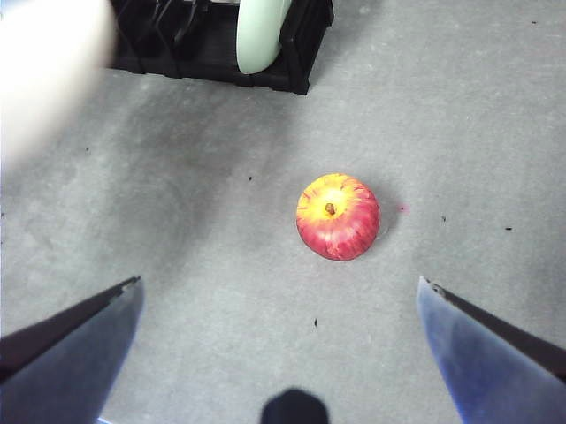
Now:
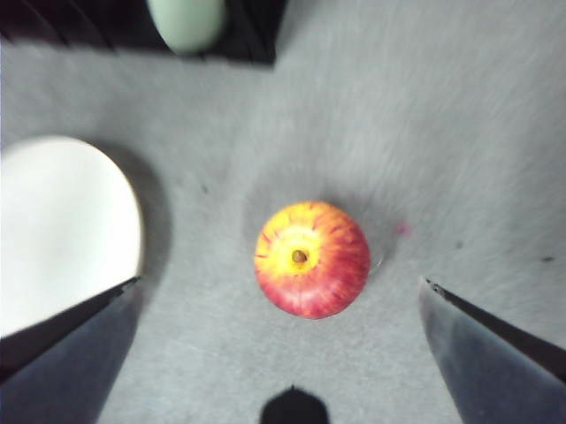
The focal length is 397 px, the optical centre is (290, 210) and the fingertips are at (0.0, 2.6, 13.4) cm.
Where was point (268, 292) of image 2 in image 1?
[305, 234]
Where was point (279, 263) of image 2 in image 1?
[315, 212]
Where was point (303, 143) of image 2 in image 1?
[328, 146]
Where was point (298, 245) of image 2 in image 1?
[330, 199]
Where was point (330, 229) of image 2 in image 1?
[353, 188]
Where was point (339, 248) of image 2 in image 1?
[360, 200]
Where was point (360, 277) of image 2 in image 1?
[373, 224]
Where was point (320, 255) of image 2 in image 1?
[346, 205]
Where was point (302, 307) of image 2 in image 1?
[332, 241]
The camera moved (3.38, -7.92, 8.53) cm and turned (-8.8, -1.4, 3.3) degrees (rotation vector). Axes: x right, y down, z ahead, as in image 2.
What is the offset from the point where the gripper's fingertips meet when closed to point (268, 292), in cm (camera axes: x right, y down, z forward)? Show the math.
Match in image 1: (305, 234)
Lens distortion: small
Corrected for the turn = (305, 234) rotated by (8.8, 1.4, -3.3) degrees = (314, 172)
Disparity in y = 172 - 292 = -120 px
Pixels from centre = 172 - 210 = -38 px
Depth = (focal length * move down - pixels from centre * move ahead) / disparity = (397 * (-7.92) - (-38) * 8.53) / (-120) = (-3144.24 - (-324.14)) / (-120) = -2820.1 / (-120) = 23.5 cm
Right of the camera = (x - centre x) * depth / focal length = (268 - 290) * 23.5 / 397 = -1.3 cm
Down from the camera = (y - centre y) * depth / focal length = (292 - 210) * 23.5 / 397 = 4.9 cm
Offset = (right, down, depth) - fingertips = (-1.3, 4.9, 23.5) - (0.0, 2.6, 13.4) = (-1.3, 2.3, 10.1) cm
Between the fingers? no
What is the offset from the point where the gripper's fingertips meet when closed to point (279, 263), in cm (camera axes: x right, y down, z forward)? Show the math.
Match in image 1: (315, 212)
Lens distortion: small
Corrected for the turn = (315, 212) rotated by (8.8, 1.4, -3.3) degrees = (323, 149)
Disparity in y = 149 - 263 = -114 px
Pixels from centre = 149 - 210 = -61 px
Depth = (focal length * move down - pixels from centre * move ahead) / disparity = (397 * (-7.92) - (-61) * 8.53) / (-114) = (-3144.24 - (-520.33)) / (-114) = -2623.91 / (-114) = 23.0 cm
Right of the camera = (x - centre x) * depth / focal length = (279 - 290) * 23.0 / 397 = -0.6 cm
Down from the camera = (y - centre y) * depth / focal length = (263 - 210) * 23.0 / 397 = 3.1 cm
Offset = (right, down, depth) - fingertips = (-0.6, 3.1, 23.0) - (0.0, 2.6, 13.4) = (-0.6, 0.5, 9.6) cm
Between the fingers? no
